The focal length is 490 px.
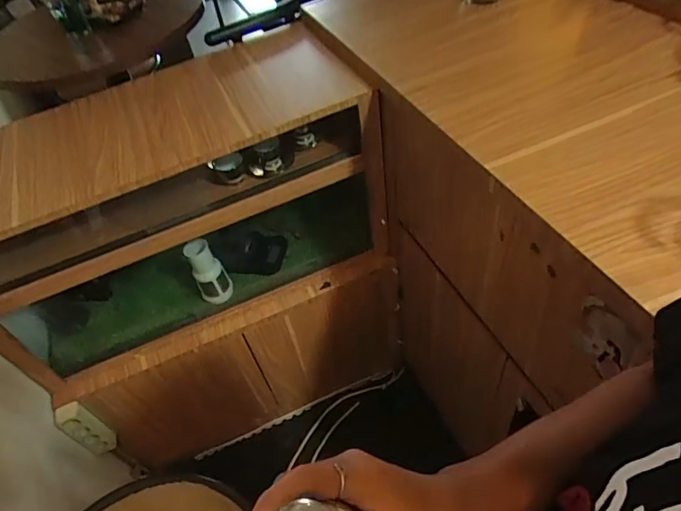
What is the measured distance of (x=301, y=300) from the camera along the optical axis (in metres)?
1.224

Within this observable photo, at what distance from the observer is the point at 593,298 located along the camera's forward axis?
0.607 m

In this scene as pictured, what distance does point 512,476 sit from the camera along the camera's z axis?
1.072 feet

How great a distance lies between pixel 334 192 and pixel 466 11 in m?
0.454

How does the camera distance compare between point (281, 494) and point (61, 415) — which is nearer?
point (281, 494)

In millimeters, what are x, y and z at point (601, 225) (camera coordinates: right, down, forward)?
(317, -34, 618)

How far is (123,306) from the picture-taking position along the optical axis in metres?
1.295

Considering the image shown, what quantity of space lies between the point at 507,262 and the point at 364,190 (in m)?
0.435

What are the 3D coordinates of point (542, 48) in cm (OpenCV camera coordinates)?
(37.5, -38.3, 97.4)

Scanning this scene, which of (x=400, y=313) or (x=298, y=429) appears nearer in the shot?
(x=400, y=313)

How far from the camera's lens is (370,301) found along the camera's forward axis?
131.7 centimetres

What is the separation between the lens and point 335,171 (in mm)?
1057

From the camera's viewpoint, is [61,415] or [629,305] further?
[61,415]

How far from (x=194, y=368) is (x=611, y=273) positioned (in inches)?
38.14

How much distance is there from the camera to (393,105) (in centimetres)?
95.4

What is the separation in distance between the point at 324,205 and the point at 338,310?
293mm

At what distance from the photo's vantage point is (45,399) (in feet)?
3.562

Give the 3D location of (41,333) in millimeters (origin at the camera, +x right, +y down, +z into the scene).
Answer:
(-750, 195, 1171)

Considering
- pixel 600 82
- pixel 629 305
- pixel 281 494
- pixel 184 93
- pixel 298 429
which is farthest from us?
pixel 298 429

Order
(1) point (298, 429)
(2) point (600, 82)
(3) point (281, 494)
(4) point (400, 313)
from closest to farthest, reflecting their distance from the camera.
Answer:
1. (3) point (281, 494)
2. (2) point (600, 82)
3. (4) point (400, 313)
4. (1) point (298, 429)

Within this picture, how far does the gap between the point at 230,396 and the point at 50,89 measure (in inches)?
37.49

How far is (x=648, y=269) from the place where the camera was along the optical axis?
566 millimetres

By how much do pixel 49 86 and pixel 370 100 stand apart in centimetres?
88.9
